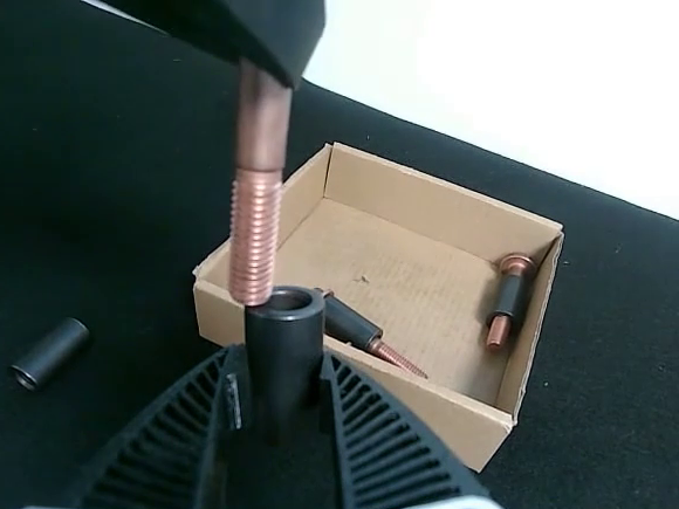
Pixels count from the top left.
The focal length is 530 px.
i need the depth for the loose black sleeve
In centimetres, please. 24.8
What gripper opening do I need for the loose black sleeve (centimetres)? 1.6
